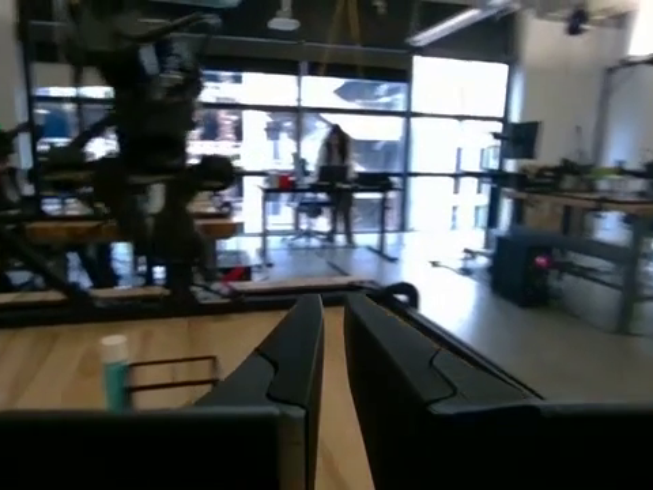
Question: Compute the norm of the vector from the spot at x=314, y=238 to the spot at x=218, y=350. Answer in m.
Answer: approx. 4.09 metres

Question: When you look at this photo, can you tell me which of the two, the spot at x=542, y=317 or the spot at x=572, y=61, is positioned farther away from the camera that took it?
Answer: the spot at x=572, y=61

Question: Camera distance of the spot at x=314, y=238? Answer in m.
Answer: approx. 4.69 metres

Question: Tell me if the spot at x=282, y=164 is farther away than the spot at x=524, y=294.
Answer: yes

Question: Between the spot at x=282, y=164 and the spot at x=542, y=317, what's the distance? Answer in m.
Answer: approx. 2.84 metres

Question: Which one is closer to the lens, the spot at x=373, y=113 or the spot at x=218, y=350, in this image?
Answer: the spot at x=218, y=350

